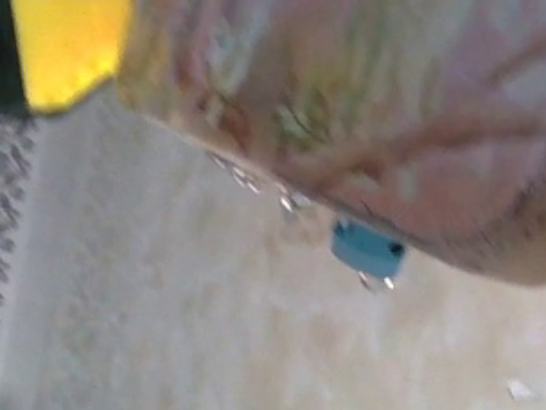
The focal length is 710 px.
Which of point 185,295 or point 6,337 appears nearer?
point 185,295

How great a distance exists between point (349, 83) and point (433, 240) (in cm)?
4.1

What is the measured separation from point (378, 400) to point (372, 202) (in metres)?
0.139

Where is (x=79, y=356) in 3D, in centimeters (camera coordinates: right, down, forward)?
(-15.6, 12.5, 60.0)

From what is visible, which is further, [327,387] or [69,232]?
[69,232]

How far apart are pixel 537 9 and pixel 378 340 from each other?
170mm

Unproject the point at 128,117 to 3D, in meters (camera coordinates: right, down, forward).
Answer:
(-0.122, -0.074, 0.639)

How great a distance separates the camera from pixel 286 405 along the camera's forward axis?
0.287 metres

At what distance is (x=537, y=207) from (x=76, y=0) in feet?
0.931

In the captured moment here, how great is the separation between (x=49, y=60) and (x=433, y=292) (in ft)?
0.662

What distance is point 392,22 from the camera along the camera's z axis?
120mm

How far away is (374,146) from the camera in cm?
11.7

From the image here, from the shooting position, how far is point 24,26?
13.10 inches

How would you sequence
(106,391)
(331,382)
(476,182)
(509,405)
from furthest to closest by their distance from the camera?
(106,391)
(331,382)
(509,405)
(476,182)

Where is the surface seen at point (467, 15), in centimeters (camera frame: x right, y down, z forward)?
(2.8, -2.7, 10.1)

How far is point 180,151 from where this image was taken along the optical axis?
0.489 meters

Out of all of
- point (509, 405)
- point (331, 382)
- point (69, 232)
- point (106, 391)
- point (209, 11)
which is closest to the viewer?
point (509, 405)

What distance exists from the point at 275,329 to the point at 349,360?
6.2 cm

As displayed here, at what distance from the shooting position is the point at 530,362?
0.180 metres

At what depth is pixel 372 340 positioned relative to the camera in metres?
0.246

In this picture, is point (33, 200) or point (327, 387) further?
point (33, 200)

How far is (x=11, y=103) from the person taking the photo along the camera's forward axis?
0.329m

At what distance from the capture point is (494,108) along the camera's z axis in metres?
0.093
